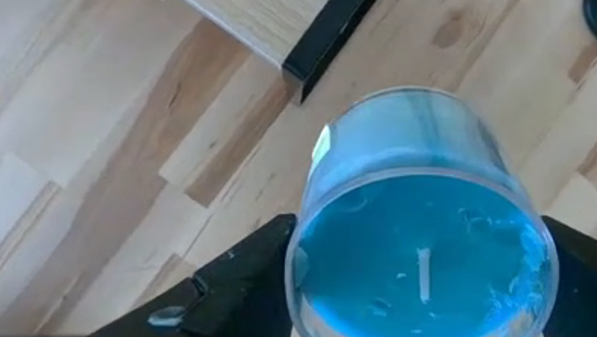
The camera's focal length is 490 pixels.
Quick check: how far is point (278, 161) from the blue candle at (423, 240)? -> ~11.5 inches
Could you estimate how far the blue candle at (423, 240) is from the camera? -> ~3.5 inches
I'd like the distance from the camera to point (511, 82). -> ~14.9 inches
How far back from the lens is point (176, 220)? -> ~14.9 inches
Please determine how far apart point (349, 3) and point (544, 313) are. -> ~5.8 inches
